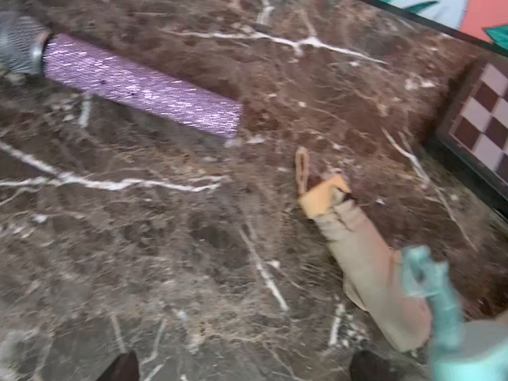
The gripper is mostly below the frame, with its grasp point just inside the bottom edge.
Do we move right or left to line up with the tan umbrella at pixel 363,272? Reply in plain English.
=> In this image, the tan umbrella at pixel 363,272 sits on the gripper's right.
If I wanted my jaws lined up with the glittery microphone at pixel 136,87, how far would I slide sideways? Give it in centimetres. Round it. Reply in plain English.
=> The side-to-side move that centers the gripper on the glittery microphone at pixel 136,87 is 10 cm left.
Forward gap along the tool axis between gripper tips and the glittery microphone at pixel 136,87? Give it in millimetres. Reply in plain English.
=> In the pointing direction, the distance still to close between the jaws and the glittery microphone at pixel 136,87 is 246 mm.
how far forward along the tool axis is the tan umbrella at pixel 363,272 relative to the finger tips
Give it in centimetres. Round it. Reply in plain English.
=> Ignoring sideways offset, the tan umbrella at pixel 363,272 is ahead of the fingertips along the gripper's axis by 17 cm.
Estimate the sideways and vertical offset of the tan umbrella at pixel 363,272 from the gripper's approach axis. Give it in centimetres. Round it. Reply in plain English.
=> The in-plane displacement from the gripper axis to the tan umbrella at pixel 363,272 amounts to 11 cm right and 12 cm down.
